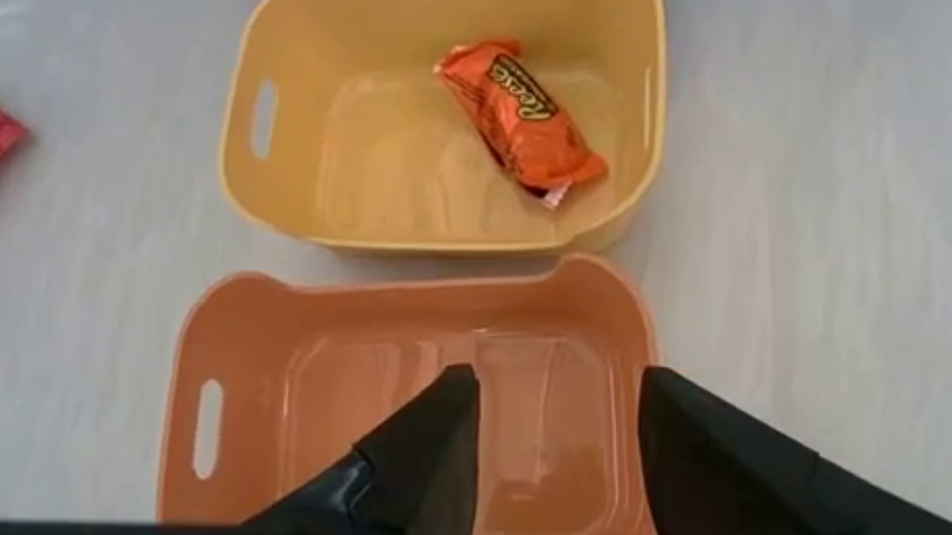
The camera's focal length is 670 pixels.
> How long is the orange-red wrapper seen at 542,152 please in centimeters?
7.1 centimetres
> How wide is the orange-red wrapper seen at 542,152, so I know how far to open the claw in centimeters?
3.0 centimetres
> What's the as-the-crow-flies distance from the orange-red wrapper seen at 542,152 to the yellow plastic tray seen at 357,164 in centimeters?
8.3 centimetres
